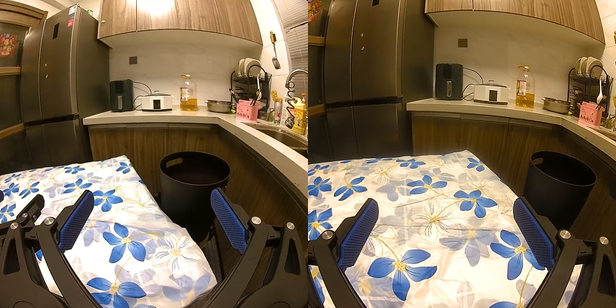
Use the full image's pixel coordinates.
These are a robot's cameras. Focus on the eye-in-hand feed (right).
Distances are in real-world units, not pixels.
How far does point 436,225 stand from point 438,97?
3.679 feet

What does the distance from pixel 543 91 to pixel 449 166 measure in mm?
1257

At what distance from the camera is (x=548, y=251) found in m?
0.062

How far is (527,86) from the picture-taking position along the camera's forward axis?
1130 millimetres

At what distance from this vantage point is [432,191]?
37.9 cm

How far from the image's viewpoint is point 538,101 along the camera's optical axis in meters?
1.341

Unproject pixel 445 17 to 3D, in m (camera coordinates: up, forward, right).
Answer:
(1.094, 0.969, -0.099)

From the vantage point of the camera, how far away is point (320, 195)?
29.0 centimetres

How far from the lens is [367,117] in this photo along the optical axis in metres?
0.887

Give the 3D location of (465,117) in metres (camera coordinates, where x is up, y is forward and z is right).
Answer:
(0.215, 0.955, 0.025)

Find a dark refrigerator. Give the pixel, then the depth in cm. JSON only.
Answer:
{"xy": [372, 82], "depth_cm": 79.9}

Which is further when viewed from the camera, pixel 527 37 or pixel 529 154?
pixel 527 37

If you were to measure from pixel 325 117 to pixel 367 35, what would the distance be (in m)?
0.764

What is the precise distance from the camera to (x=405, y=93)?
0.918 meters

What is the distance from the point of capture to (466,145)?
1.016 m

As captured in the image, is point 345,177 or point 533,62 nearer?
point 345,177

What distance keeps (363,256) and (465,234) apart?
18.1 cm

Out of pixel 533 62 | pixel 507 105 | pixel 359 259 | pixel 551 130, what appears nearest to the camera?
pixel 359 259
